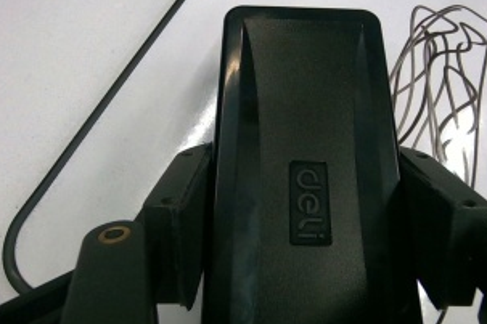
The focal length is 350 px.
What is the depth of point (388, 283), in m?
0.07
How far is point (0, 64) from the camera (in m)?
0.14
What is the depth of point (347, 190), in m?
0.08
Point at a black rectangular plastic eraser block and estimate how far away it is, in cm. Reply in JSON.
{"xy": [309, 275], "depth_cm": 7.0}
